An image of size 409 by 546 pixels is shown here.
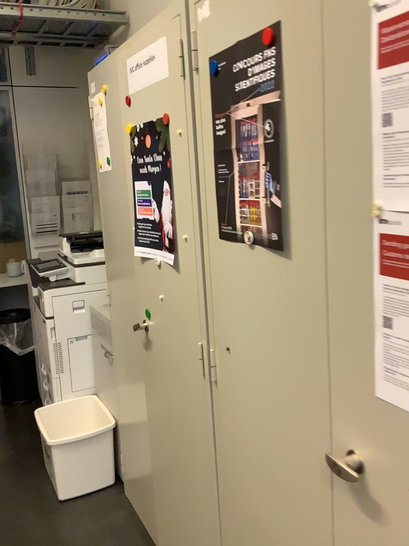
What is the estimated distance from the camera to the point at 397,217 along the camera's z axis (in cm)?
74

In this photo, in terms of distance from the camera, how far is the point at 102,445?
246 centimetres

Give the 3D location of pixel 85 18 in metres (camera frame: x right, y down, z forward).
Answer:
(-0.68, -1.44, 2.90)

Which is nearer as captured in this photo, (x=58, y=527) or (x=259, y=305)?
(x=259, y=305)

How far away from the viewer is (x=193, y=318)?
4.77ft

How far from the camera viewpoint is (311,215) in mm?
925

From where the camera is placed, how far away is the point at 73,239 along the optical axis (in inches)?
113

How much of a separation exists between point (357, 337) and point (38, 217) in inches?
142

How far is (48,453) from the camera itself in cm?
246

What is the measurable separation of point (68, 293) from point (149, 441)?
1.04 metres

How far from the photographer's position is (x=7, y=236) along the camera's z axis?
4126 millimetres

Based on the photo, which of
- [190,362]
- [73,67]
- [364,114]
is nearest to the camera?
[364,114]

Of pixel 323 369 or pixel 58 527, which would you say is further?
pixel 58 527

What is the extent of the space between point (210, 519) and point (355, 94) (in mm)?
1272

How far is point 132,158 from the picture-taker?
1.68 meters

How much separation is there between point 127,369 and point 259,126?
50.9 inches

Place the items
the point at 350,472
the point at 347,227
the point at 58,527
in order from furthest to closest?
the point at 58,527, the point at 350,472, the point at 347,227

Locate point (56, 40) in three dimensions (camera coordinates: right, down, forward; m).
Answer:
(-0.96, -1.50, 3.31)

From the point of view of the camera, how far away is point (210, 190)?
125 centimetres

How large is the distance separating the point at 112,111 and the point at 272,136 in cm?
107

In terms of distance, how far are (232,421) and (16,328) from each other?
2.61m

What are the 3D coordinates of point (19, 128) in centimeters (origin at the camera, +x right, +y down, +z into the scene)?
(-140, -109, 388)
